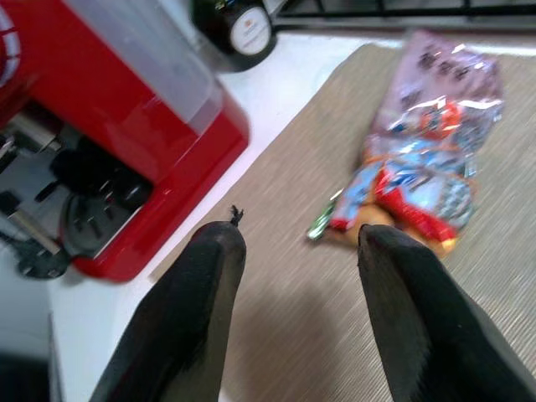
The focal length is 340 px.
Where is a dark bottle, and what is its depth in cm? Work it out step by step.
Pixel: (237, 25)
Edge pixels: (205, 35), (275, 35)
Apparent span = 275 - 205 = 70 px
True span ≈ 9.2 cm
Depth = focal length × true span / apparent span = 340 × 9.2 / 70 = 44.7 cm
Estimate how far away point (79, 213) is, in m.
0.369
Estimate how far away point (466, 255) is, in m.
0.193
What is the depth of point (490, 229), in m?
0.193
